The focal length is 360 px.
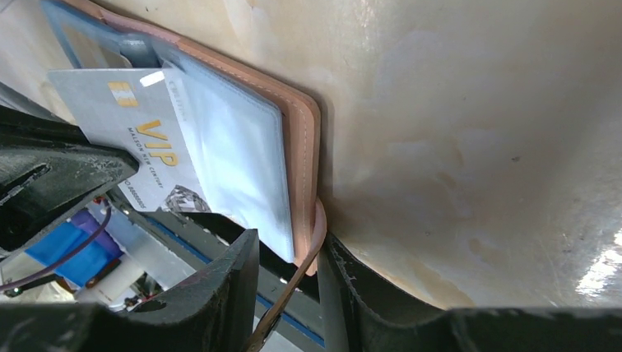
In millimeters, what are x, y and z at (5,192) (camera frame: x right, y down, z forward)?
(-137, 7, 153)

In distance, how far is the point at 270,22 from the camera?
9.2 cm

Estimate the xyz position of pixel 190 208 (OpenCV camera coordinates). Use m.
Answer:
(-0.064, 0.017, 0.186)

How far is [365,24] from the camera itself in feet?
0.248

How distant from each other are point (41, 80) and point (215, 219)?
19.5cm

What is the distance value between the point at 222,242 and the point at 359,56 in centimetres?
20.5

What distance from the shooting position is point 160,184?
0.174 meters

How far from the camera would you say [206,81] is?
0.114m

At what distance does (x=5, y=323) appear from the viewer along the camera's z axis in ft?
0.101

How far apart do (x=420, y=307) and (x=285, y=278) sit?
0.529 ft

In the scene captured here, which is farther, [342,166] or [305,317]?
[305,317]

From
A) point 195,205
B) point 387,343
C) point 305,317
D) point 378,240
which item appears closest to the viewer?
point 387,343

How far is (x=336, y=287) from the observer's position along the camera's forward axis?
91 millimetres

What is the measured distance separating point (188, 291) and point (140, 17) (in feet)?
0.339

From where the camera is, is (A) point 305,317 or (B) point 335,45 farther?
(A) point 305,317

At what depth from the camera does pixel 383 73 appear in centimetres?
8.1

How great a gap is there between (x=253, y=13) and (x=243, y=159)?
0.170ft

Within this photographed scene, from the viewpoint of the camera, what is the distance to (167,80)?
0.126 metres

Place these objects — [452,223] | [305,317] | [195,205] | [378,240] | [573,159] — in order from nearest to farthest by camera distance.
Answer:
[573,159]
[452,223]
[378,240]
[195,205]
[305,317]

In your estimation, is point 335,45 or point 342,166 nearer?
point 335,45

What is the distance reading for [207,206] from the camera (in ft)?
0.599

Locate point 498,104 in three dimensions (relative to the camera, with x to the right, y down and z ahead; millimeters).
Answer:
(36, -14, 69)

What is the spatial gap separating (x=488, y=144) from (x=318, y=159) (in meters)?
0.054
